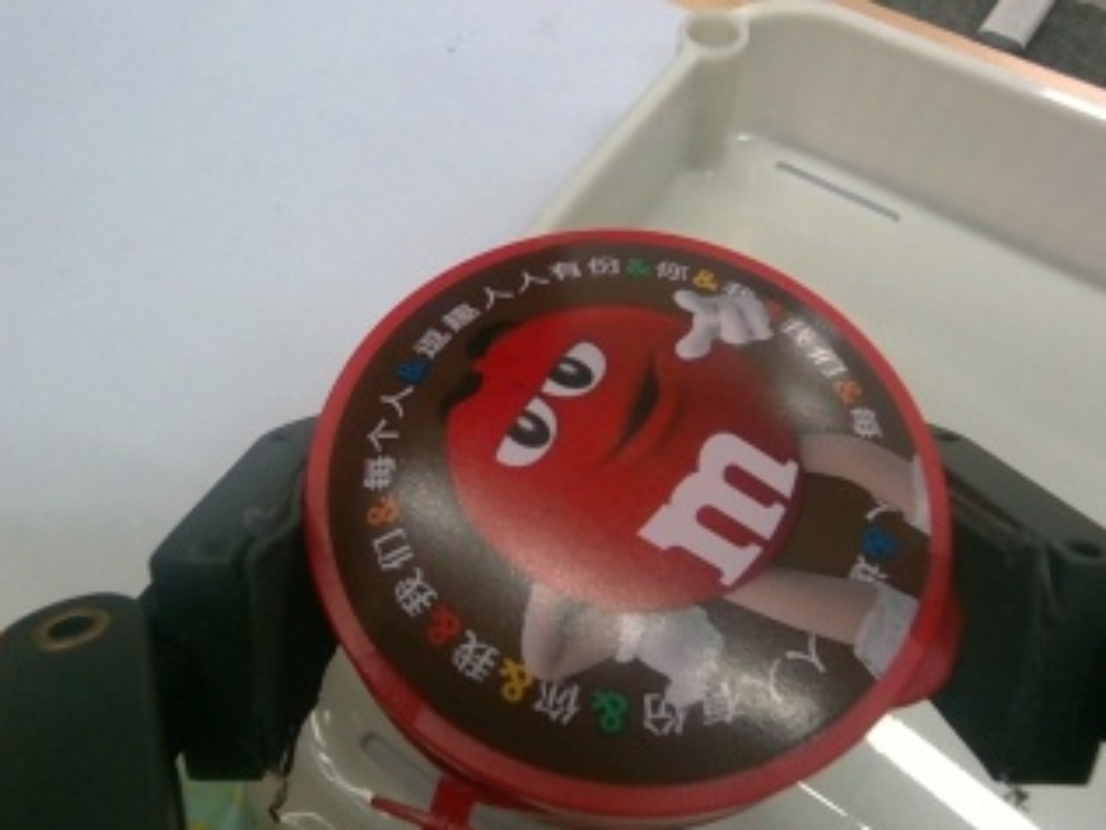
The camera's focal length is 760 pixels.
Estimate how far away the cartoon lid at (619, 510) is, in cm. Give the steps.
Real size: about 6.3 cm
Opposite edges: (474, 261), (781, 787)
Size in the image = sqrt((781 - 474)^2 + (787 - 261)^2) = 609 px
Depth = focal length * real size / size in the image = 760 * 6.3 / 609 = 7.9 cm
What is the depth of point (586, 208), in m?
0.166
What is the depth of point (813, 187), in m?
0.202
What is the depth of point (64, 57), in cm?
23.8
